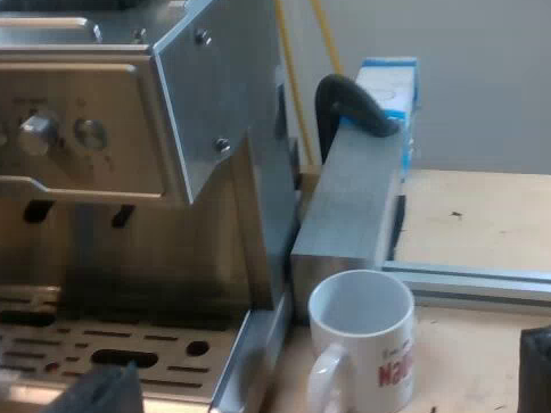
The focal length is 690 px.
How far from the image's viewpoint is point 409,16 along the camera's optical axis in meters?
1.159

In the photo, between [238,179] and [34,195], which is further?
[238,179]

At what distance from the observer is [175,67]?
0.390 meters

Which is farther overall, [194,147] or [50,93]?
[194,147]

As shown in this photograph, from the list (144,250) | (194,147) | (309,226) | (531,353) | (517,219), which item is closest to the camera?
(531,353)

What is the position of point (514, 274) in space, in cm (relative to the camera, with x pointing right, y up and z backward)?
(22.4, -6.4, -64.2)

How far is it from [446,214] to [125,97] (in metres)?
0.499

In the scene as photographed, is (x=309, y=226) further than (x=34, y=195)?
Yes

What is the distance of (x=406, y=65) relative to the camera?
37.51 inches

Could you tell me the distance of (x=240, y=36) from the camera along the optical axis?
1.631 feet

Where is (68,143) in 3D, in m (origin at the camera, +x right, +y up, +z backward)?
(-0.119, 0.036, -0.413)

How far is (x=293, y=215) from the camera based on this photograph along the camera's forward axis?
65.6cm

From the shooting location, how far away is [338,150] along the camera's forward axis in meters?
0.784

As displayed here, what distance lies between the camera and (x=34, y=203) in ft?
1.709

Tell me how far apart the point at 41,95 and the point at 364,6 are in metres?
0.867

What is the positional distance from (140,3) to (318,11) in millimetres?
799

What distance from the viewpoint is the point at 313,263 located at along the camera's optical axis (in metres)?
0.618

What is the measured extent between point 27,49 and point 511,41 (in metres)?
0.926

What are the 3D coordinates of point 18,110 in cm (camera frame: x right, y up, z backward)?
(-14.5, 5.4, -40.8)

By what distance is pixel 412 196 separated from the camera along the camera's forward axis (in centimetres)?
83.2

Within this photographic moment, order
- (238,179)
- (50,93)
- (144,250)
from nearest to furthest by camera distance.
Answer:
1. (50,93)
2. (238,179)
3. (144,250)

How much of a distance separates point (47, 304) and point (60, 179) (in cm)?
23.7

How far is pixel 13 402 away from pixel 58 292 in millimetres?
124
